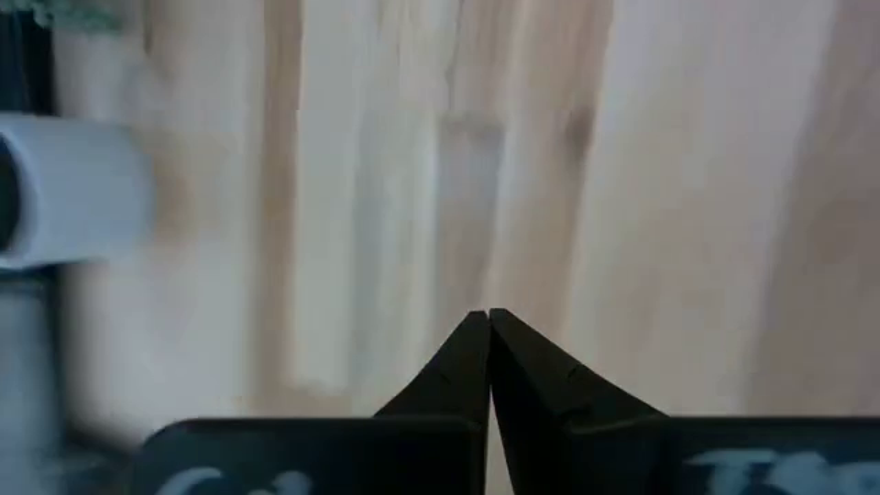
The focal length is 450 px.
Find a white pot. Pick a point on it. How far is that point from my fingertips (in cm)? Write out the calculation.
Where the fingertips would meet: pixel (485, 330), depth ≈ 11.0 cm
White pot: pixel (84, 173), depth ≈ 28.8 cm
Ahead = object depth - fingertip depth = 28.8 - 11.0 = 17.8 cm
Right of the fingertips ≈ -24.5 cm
Down from the fingertips ≈ -7.0 cm
Distance = √(ahead² + right² + down²) = √(17.8² + (-24.5)² + (-7.0)²) = 31.1 cm
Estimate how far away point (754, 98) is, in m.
0.196
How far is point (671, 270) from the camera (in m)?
0.219
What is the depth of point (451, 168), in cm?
24.8
